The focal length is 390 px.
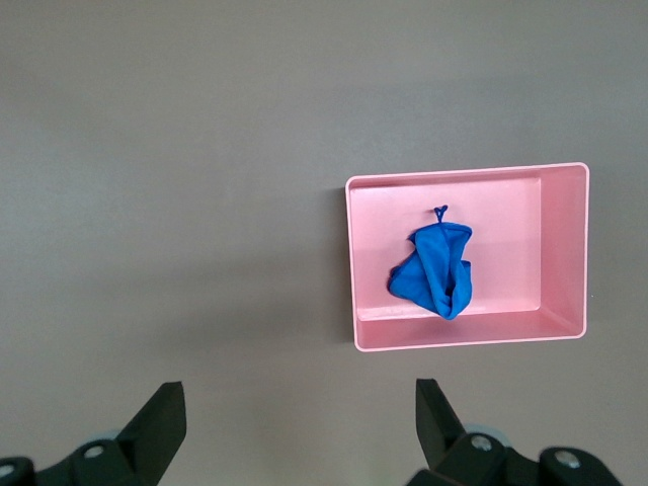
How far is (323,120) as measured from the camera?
0.598 meters

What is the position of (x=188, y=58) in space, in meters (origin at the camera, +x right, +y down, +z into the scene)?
(-0.208, -0.282, 0.588)

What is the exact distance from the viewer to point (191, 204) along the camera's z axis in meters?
0.617

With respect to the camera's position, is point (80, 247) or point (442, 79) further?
point (80, 247)

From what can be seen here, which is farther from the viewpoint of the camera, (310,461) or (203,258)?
(310,461)

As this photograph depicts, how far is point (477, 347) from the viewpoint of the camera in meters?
0.643

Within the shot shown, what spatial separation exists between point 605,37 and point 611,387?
1.815ft

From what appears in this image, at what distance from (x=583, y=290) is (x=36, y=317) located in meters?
0.844

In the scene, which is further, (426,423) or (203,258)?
(203,258)

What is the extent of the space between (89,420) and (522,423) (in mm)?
742

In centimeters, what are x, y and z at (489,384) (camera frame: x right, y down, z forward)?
(27.3, 23.4, 65.1)

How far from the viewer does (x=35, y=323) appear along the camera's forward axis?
0.647 meters

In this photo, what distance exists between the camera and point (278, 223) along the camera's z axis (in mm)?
620

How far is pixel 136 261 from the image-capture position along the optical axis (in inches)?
24.82

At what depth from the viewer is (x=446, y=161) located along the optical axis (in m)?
0.604

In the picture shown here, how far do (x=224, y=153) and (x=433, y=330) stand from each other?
420 millimetres

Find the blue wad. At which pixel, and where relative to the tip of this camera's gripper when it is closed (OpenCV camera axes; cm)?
[435, 273], offset (17.0, -1.7, 40.5)

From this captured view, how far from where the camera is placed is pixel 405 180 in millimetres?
579

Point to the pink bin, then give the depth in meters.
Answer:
[360, 253], 0.623 meters
